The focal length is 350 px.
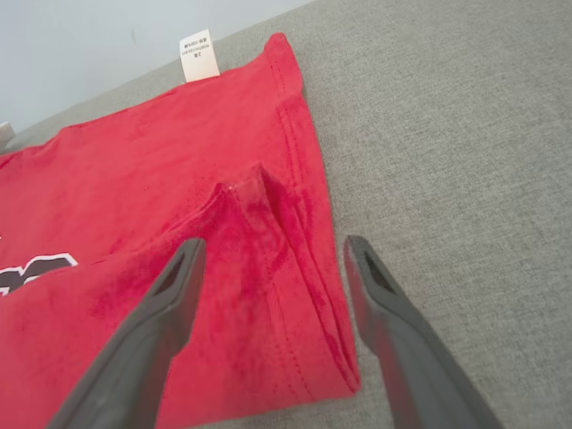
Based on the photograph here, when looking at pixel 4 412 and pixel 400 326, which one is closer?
pixel 400 326

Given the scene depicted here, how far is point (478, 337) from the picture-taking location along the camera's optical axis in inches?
4.52

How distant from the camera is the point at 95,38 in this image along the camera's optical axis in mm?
480

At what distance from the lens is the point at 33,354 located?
140mm

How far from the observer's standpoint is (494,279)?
12.3 centimetres

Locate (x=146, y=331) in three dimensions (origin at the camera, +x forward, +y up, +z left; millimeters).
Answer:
(75, -25, 30)

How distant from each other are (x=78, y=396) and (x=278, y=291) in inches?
3.42

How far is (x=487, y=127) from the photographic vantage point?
16.3 centimetres

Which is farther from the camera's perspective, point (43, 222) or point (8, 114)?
point (8, 114)

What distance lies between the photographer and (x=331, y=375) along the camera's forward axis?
119 millimetres

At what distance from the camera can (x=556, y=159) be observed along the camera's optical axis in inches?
5.61

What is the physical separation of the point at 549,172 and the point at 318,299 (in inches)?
4.22

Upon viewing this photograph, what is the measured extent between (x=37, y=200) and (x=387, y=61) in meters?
0.263

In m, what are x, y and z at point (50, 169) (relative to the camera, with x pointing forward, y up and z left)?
(0.283, 0.036, 0.189)

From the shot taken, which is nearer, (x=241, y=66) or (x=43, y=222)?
(x=43, y=222)

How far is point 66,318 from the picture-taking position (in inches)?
5.56

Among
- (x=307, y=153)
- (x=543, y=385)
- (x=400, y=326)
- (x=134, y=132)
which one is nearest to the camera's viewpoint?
(x=400, y=326)

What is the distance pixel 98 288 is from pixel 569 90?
0.227m

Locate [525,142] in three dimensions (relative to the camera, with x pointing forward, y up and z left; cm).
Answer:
(15.2, 3.1, -10.5)

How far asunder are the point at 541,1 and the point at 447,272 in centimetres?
19.5

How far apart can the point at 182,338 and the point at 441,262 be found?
0.099 m

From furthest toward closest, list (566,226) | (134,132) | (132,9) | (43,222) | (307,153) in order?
(132,9), (134,132), (43,222), (307,153), (566,226)

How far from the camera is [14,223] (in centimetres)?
24.9
